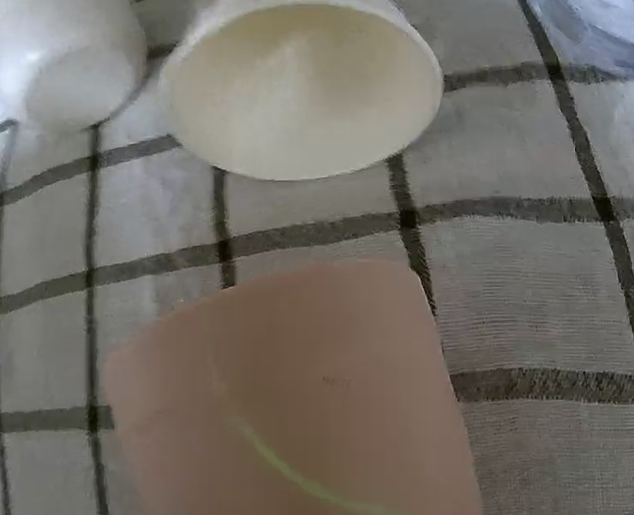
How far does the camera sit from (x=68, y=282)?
194 mm

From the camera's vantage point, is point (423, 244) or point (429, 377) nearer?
point (429, 377)

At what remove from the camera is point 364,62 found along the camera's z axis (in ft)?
0.42

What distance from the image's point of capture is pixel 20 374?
0.621 ft

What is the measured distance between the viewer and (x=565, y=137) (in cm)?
14.8

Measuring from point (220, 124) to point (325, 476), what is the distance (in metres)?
0.11

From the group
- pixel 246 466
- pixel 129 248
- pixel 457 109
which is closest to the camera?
pixel 246 466

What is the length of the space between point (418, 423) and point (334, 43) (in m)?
0.09

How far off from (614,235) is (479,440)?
0.07m

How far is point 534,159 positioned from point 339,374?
10.8cm

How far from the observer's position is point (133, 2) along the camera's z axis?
0.812 ft

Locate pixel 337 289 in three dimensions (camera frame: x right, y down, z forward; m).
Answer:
(0.003, 0.005, 0.081)

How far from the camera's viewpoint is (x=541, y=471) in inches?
4.69

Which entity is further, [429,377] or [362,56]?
[362,56]

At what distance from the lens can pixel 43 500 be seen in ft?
0.55

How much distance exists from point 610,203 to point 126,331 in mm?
162

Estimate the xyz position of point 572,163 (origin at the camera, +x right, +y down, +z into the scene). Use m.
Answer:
(0.075, -0.032, 0.145)

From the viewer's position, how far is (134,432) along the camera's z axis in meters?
0.08

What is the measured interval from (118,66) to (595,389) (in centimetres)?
19.9

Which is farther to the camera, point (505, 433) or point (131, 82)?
point (131, 82)

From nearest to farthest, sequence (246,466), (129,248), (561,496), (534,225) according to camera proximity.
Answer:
(246,466) → (561,496) → (534,225) → (129,248)

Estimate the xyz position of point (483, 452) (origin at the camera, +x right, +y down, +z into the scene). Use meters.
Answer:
(0.044, 0.049, 0.126)

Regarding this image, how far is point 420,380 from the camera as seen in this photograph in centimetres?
8.2
